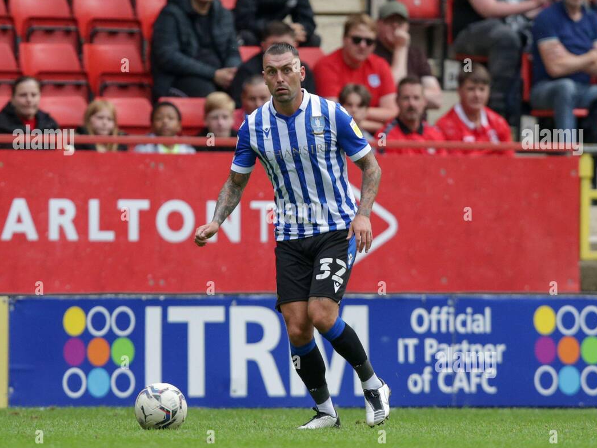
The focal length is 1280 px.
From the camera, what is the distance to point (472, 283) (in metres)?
10.4

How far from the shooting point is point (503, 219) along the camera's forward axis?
10.5 metres

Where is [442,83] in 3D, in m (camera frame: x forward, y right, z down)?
(14.04, 1.58, -1.54)

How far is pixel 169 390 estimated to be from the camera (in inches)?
307

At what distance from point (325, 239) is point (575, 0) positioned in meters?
6.14

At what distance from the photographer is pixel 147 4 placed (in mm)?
13867

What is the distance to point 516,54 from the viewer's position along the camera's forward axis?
12.9 metres

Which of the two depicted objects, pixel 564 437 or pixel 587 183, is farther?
pixel 587 183

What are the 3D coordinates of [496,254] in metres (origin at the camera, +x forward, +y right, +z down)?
(10.44, 1.62, 0.25)

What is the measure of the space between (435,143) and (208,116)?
2024 mm

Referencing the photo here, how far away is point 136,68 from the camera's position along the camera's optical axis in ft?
43.6

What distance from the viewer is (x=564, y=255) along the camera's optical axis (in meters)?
10.5

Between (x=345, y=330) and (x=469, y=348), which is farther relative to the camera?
(x=469, y=348)

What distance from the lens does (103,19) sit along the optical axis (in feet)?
44.0

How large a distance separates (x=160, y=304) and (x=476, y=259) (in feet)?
8.55

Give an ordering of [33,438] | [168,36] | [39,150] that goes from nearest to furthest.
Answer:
[33,438], [39,150], [168,36]

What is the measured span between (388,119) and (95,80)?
323 centimetres

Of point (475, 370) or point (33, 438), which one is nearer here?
point (33, 438)

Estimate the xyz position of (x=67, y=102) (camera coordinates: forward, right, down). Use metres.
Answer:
(12.59, -2.28, -1.20)

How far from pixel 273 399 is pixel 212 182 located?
5.89 feet

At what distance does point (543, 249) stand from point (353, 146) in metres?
3.36

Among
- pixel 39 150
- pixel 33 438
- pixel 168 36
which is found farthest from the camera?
pixel 168 36

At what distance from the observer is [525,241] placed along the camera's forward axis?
10454 millimetres
